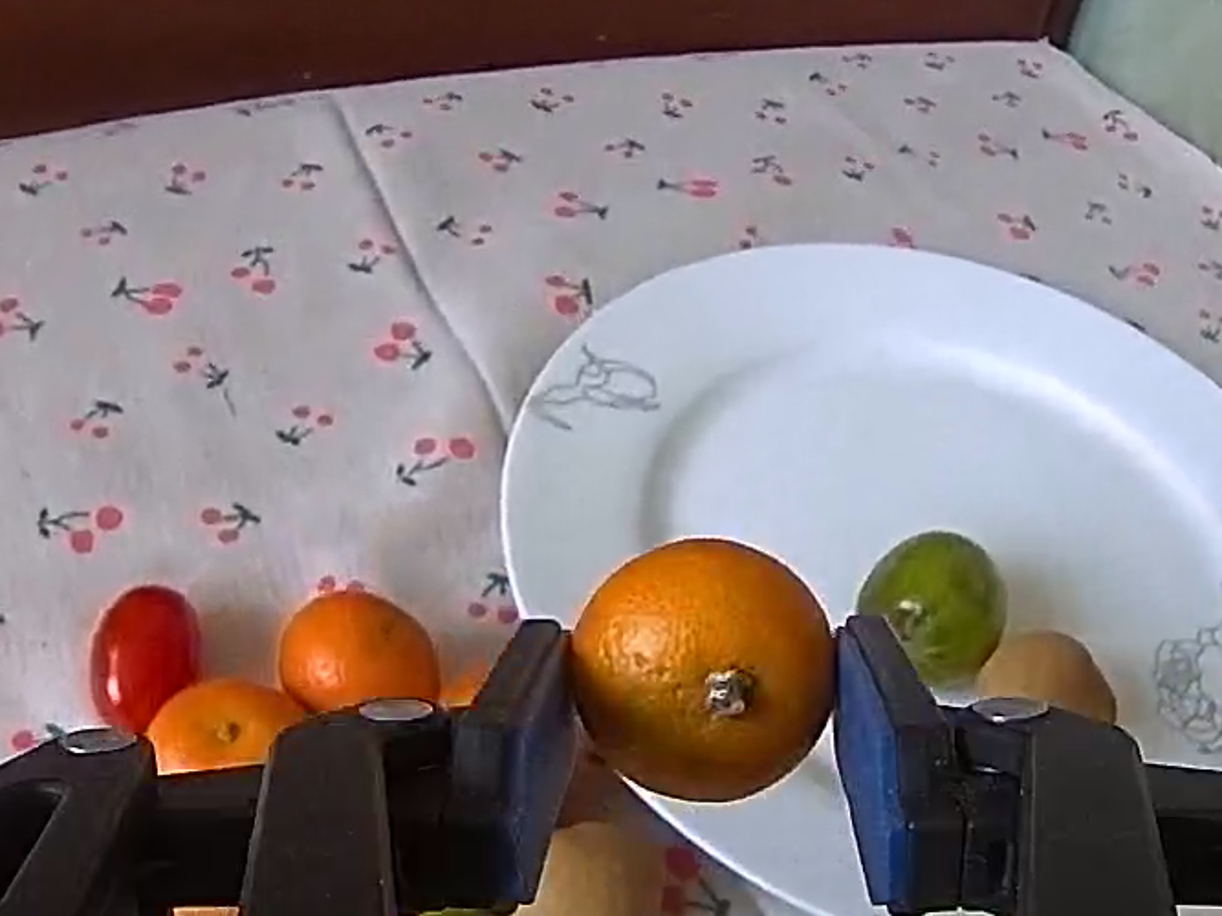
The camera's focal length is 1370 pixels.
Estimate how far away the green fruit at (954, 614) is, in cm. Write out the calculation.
Real size ≈ 2.9 cm
Edge pixels: (891, 550), (992, 653)
Size in pixels = sqrt((992 - 891)^2 + (653 - 550)^2) = 144 px
Depth = focal length * real size / size in pixels = 1370 * 2.9 / 144 = 27.6 cm
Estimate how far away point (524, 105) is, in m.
0.411
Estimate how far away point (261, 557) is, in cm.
26.6
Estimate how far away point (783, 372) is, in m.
0.334
